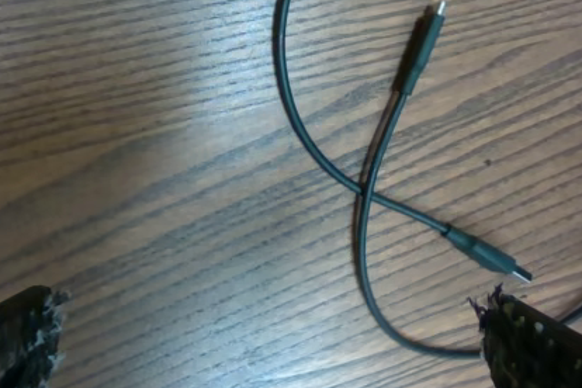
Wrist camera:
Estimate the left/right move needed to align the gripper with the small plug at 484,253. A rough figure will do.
right 98 mm

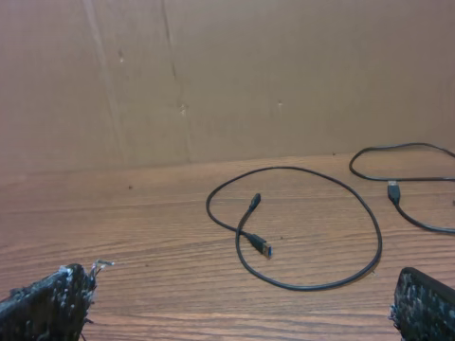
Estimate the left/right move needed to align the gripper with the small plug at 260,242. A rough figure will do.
right 14 mm

